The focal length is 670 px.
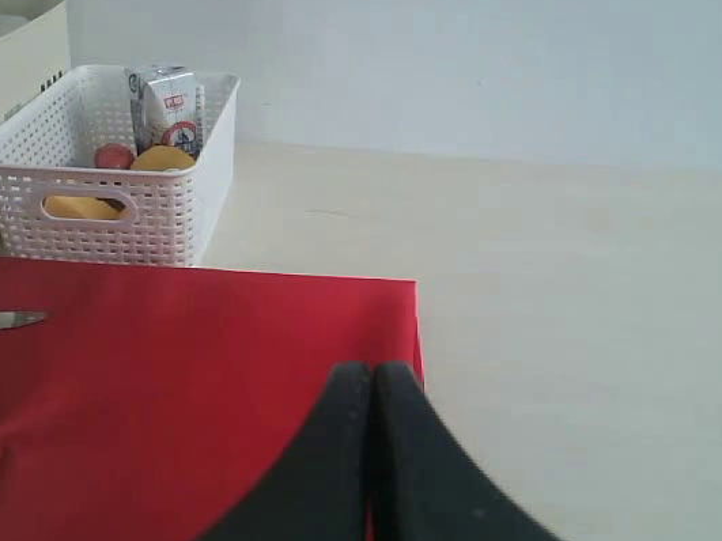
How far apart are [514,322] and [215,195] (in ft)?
0.837

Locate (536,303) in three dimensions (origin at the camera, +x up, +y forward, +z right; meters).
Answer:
(-0.024, 0.482, 0.125)

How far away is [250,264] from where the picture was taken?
1.665 ft

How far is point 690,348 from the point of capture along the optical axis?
448 millimetres

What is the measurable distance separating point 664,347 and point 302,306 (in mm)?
240

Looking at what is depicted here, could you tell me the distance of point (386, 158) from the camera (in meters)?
0.682

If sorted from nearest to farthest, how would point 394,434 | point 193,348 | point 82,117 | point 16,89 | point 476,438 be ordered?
point 394,434, point 476,438, point 193,348, point 16,89, point 82,117

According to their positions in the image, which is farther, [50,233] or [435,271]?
[435,271]

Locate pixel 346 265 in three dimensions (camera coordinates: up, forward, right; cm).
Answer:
(0.4, 51.2, -1.1)

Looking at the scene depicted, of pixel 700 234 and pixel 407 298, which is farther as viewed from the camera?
pixel 700 234

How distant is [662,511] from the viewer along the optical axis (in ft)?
1.122

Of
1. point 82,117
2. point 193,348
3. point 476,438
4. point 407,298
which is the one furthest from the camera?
point 82,117

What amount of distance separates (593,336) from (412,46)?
33.0 cm

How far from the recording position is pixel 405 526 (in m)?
0.071

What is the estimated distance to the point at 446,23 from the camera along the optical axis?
616 millimetres

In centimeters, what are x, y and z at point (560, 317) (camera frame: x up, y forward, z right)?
(-3.2, 46.9, 13.9)

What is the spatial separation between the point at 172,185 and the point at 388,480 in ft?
1.234

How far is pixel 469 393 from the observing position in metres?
0.403

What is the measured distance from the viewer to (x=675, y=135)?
0.662m

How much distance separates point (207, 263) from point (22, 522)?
9.11 inches

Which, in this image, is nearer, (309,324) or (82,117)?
(309,324)

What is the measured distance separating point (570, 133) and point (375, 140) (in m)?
0.197

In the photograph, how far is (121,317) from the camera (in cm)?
42.7
